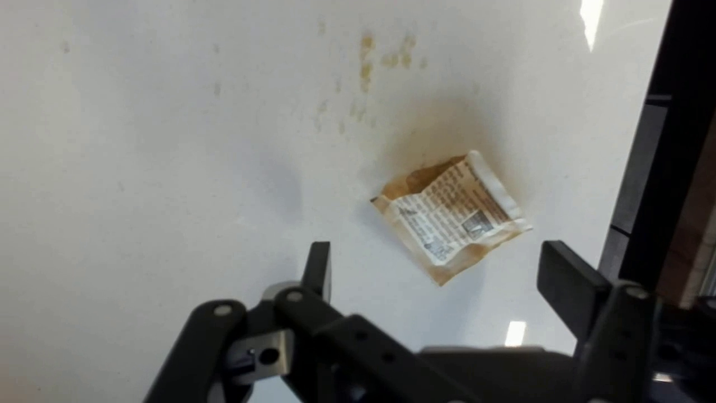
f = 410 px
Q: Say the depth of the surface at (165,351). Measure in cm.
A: Approximately 19.3 centimetres
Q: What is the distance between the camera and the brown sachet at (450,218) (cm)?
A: Approximately 16.8 centimetres
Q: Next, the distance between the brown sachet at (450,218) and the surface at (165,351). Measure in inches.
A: Approximately 5.7 inches
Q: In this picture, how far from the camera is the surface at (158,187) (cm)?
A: Approximately 17.2 centimetres
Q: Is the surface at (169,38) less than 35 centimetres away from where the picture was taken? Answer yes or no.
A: Yes
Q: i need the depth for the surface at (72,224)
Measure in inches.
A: Approximately 6.9 inches
